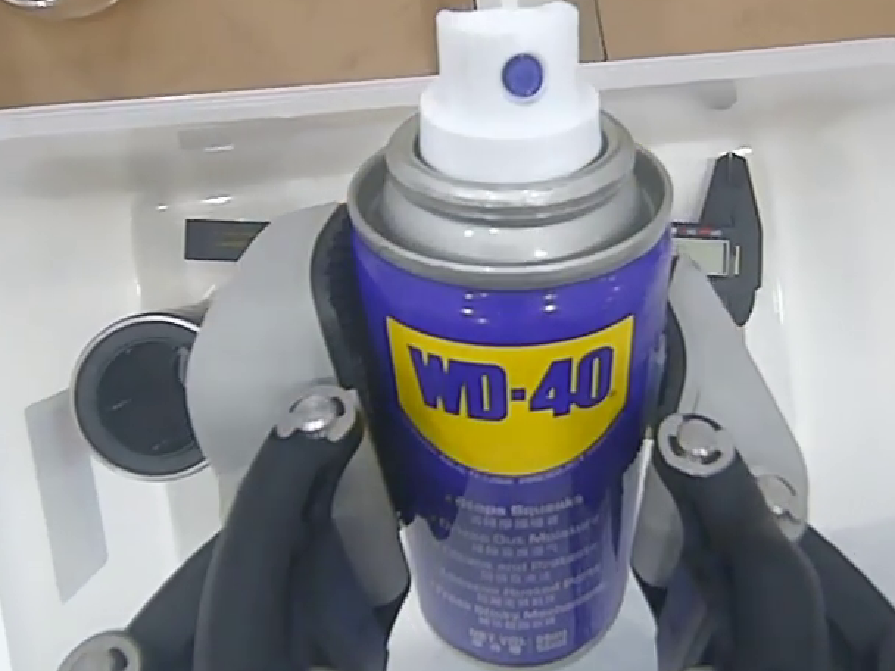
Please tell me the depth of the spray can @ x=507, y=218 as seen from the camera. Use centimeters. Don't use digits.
Nine centimetres

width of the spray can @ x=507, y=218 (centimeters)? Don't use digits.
Four centimetres

